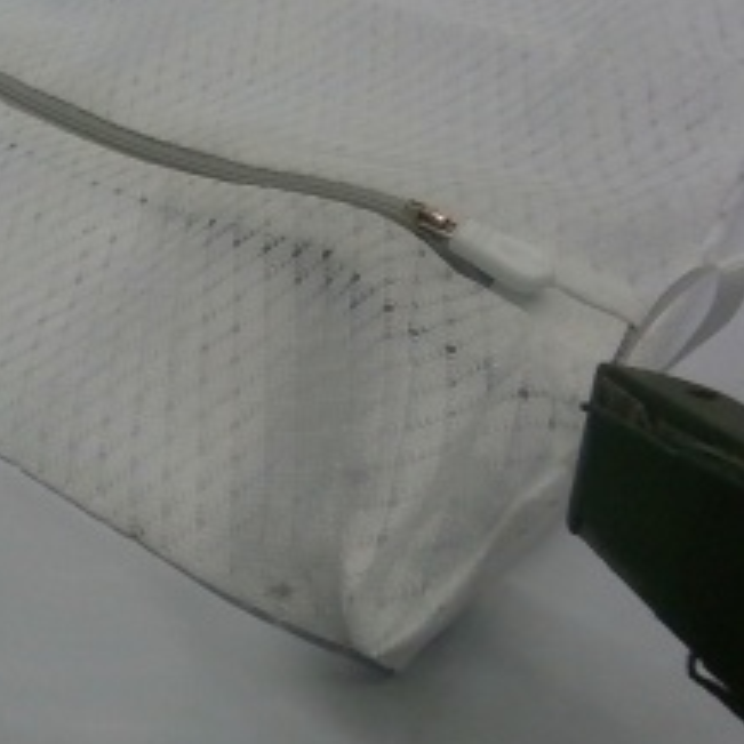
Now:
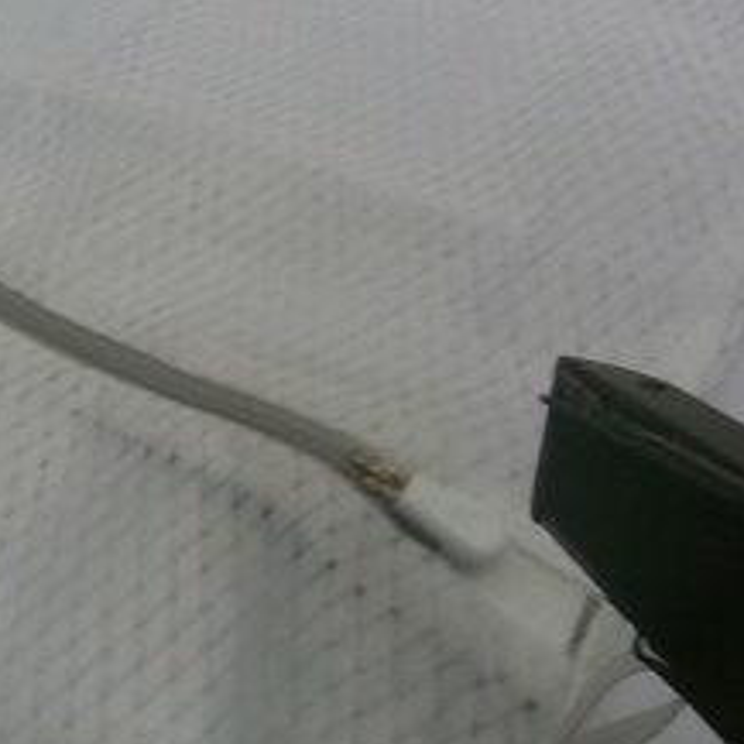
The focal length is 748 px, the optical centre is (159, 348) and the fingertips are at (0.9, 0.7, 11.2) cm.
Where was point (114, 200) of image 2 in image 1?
[181, 35]
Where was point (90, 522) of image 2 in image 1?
[156, 277]
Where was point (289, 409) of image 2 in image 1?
[347, 183]
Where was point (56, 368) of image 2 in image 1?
[124, 165]
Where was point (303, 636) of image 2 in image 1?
[358, 344]
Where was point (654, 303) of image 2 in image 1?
[700, 101]
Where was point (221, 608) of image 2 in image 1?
[281, 333]
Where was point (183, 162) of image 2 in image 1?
[246, 2]
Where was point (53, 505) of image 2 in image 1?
[121, 270]
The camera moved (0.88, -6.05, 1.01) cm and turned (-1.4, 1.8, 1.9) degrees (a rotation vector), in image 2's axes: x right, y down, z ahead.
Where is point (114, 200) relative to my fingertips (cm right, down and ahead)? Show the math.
Same point in image 1: (181, 35)
Lens distortion: small
Corrected for the turn = (181, 35) rotated by (1.4, -1.8, -1.9) degrees = (147, 13)
Disparity in y = 13 - 200 = -187 px
Pixels from centre = 13 - 348 = -335 px
Depth = (focal length × move down - pixels from centre × move ahead) / disparity = (748 × (-6.05) - (-335) × 1.01) / (-187) = (-4525.4 - (-338.35)) / (-187) = -4187.05 / (-187) = 22.4 cm
Right of the camera = (x - centre x) × depth / focal length = (114 - 159) × 22.4 / 748 = -1.3 cm
Down from the camera = (y - centre y) × depth / focal length = (200 - 348) × 22.4 / 748 = -4.4 cm
Offset = (right, down, depth) - fingertips = (-1.3, -4.4, 22.4) - (0.9, 0.7, 11.2) = (-2.2, -5.1, 11.2) cm
Between the fingers? no
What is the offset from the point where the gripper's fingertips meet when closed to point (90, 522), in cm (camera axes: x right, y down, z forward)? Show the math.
Same point in image 1: (156, 277)
Lens distortion: small
Corrected for the turn = (156, 277) rotated by (1.4, -1.8, -1.9) degrees = (130, 259)
Disparity in y = 259 - 522 = -263 px
Pixels from centre = 259 - 348 = -89 px
Depth = (focal length × move down - pixels from centre × move ahead) / disparity = (748 × (-6.05) - (-89) × 1.01) / (-263) = (-4525.4 - (-89.89)) / (-263) = -4435.51 / (-263) = 16.9 cm
Right of the camera = (x - centre x) × depth / focal length = (90 - 159) × 16.9 / 748 = -1.6 cm
Down from the camera = (y - centre y) × depth / focal length = (522 - 348) × 16.9 / 748 = 3.9 cm
Offset = (right, down, depth) - fingertips = (-1.6, 3.9, 16.9) - (0.9, 0.7, 11.2) = (-2.5, 3.2, 5.7) cm
Between the fingers? no
